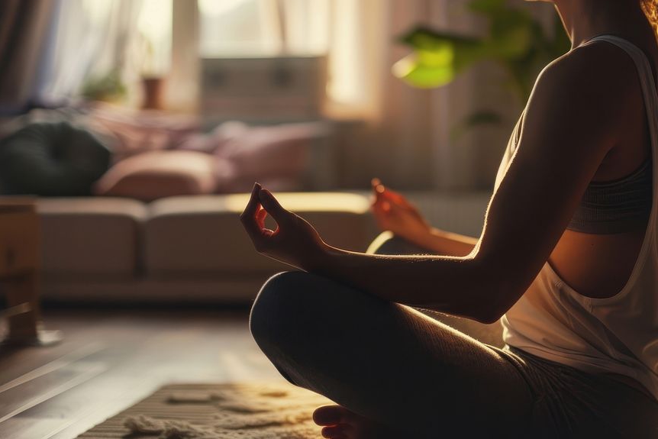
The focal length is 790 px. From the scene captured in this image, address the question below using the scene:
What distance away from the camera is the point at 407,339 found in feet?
2.90

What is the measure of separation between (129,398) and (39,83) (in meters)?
3.04

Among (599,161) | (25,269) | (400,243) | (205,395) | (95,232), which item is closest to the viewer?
(599,161)

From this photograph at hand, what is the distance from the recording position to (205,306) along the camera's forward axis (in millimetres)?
2913

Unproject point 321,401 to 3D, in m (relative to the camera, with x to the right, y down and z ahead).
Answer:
(-0.01, 0.35, 1.49)

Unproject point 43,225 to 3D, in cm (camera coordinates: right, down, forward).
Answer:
(-100, 2, 279)

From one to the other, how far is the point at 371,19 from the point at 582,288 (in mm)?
3359

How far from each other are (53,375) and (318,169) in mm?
1704

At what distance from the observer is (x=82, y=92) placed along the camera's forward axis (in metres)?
4.06

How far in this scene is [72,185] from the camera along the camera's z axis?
318 cm

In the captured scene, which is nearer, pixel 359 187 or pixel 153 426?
pixel 153 426

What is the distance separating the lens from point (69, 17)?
4.25 metres

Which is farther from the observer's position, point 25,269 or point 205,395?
point 25,269

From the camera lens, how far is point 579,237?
3.00ft

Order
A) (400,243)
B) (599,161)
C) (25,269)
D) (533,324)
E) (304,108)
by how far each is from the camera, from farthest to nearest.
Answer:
(304,108), (25,269), (400,243), (533,324), (599,161)

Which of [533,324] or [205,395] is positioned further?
[205,395]

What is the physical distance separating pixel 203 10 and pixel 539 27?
6.22ft

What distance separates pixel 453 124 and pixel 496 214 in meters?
3.22

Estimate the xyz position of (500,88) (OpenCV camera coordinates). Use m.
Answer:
(0.89, -0.68, 4.07)

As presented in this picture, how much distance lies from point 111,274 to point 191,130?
93cm

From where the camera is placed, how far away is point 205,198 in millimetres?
3001

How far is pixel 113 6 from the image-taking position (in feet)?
13.8

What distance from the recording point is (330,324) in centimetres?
88
